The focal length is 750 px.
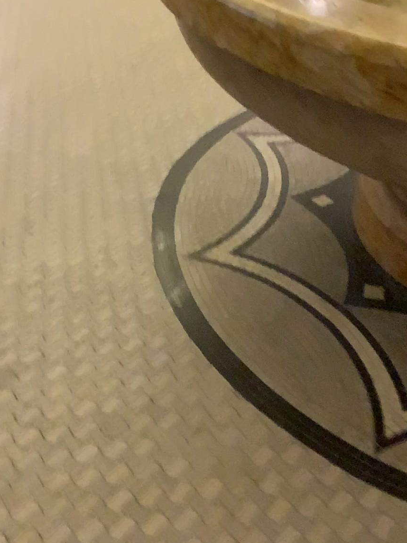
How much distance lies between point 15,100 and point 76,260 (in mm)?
1030

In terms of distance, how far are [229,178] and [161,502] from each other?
44.6 inches

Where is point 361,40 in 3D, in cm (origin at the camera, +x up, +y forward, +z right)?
(30, 99, 21)

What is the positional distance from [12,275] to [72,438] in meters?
0.56

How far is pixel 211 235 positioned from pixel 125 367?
52 centimetres

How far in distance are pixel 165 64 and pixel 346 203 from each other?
3.85ft

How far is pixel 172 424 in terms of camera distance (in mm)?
1508

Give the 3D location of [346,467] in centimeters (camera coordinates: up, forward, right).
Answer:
(-36, 143, 26)

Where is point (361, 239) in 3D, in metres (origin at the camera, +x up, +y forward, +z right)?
(0.08, 1.97, 0.41)

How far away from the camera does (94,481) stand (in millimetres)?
1395

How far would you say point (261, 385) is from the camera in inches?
62.6

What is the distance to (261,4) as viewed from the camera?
110cm

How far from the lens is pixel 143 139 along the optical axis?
245 cm

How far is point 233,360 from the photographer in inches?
64.9

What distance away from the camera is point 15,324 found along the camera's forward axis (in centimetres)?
173

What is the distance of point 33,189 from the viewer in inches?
86.3

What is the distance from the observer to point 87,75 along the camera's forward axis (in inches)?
113
